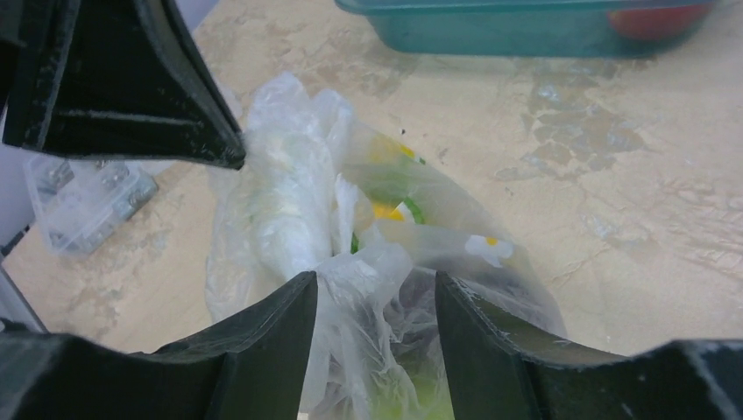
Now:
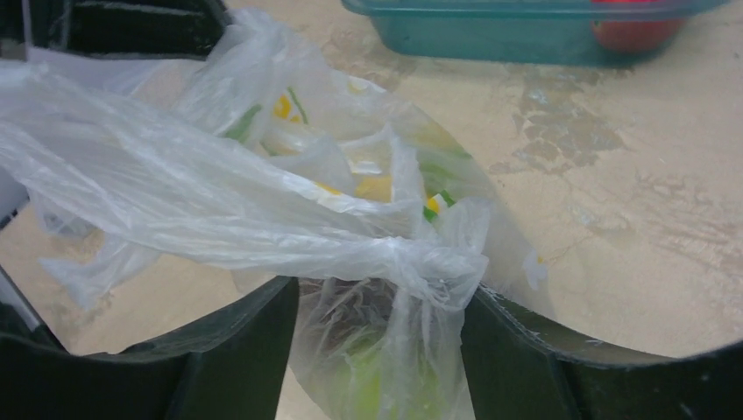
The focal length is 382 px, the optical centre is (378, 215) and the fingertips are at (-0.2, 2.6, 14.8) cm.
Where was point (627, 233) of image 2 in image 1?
[649, 245]
